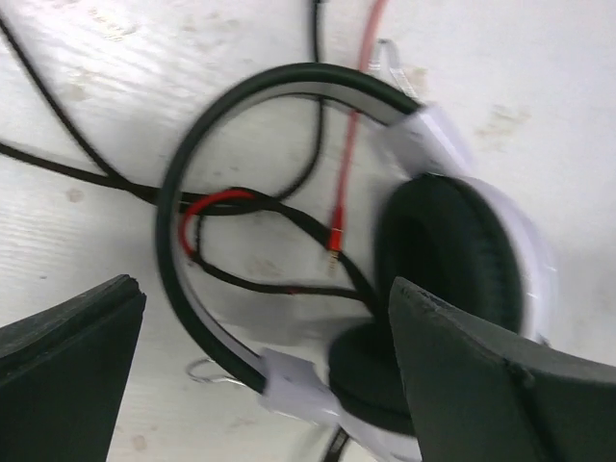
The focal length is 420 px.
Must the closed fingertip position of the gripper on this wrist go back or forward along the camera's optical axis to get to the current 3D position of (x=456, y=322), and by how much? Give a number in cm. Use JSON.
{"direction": "back", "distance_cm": 4.9}

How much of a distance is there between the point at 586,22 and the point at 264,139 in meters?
0.217

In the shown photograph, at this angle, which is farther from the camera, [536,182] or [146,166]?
[536,182]

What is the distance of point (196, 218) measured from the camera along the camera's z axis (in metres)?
0.209

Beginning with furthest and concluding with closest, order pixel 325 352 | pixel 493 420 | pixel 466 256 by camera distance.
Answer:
1. pixel 325 352
2. pixel 466 256
3. pixel 493 420

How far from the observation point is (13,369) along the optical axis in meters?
0.073

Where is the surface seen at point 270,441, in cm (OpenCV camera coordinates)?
(-2.4, 13.4, 26.2)

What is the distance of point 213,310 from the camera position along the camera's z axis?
22.6 centimetres

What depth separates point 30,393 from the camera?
78 mm

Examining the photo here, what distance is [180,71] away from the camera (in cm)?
19.1

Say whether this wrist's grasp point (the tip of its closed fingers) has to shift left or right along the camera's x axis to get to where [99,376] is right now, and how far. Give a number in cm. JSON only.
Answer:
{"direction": "left", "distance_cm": 4.0}

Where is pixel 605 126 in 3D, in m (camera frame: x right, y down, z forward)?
(0.202, -0.071, 0.298)

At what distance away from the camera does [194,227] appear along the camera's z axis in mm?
210

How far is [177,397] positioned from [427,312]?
17.6 centimetres

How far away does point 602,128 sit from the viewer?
297 mm

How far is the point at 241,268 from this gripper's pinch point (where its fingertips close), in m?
0.080

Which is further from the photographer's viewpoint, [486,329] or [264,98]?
[264,98]

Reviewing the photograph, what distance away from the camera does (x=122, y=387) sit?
0.416 feet

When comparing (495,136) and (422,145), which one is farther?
(495,136)

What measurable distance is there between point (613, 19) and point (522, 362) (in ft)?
0.975

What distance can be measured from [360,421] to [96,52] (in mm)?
198

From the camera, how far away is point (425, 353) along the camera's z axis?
0.363 feet

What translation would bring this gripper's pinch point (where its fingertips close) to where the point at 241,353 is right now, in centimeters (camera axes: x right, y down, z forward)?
(-1.3, 3.6, 3.6)

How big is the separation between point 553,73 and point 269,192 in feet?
0.642

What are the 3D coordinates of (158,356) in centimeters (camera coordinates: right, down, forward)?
(-8.2, 6.9, 22.1)

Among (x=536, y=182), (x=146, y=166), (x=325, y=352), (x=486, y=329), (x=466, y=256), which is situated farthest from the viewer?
(x=536, y=182)

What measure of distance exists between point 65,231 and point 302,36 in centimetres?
15.0
